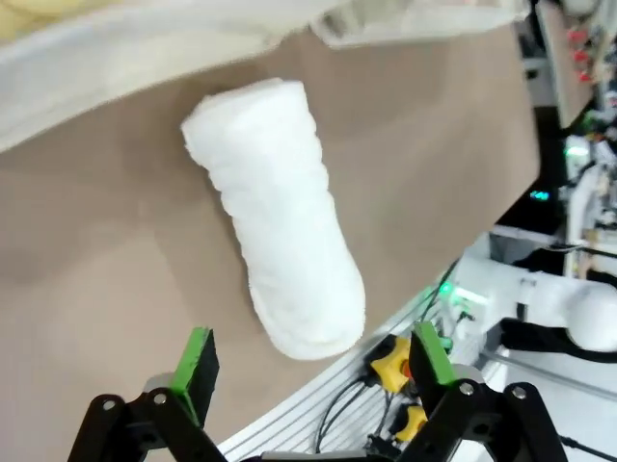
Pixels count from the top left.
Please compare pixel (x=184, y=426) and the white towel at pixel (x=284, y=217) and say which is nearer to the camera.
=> Pixel (x=184, y=426).
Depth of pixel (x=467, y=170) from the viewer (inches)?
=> 18.4 inches.
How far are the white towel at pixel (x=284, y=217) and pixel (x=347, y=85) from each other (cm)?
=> 17.6 centimetres.
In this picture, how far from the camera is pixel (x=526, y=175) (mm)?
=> 627 millimetres.
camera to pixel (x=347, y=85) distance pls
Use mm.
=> 321 millimetres.
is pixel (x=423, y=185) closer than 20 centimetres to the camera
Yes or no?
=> No.
